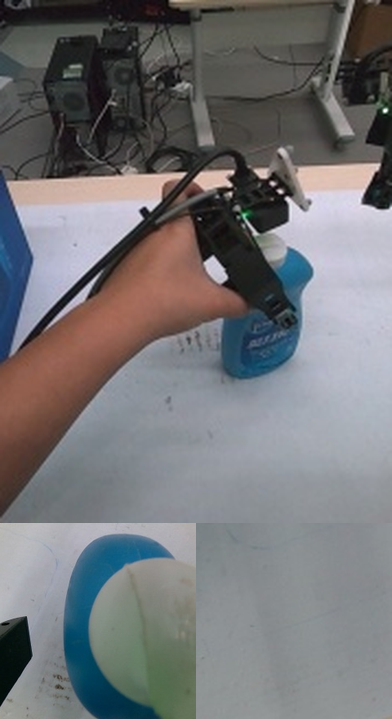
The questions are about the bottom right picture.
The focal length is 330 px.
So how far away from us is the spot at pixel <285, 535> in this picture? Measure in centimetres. Estimated at 28.7cm.
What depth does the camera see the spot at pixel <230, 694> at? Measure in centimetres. Somewhere near 30.3cm.
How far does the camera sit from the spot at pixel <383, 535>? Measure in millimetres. Around 308mm.
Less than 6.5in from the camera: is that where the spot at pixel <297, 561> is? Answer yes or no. no
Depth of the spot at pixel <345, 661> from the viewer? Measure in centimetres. Depth: 32.4cm.
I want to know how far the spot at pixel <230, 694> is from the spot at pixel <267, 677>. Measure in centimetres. Roughly 3.9cm in a straight line.
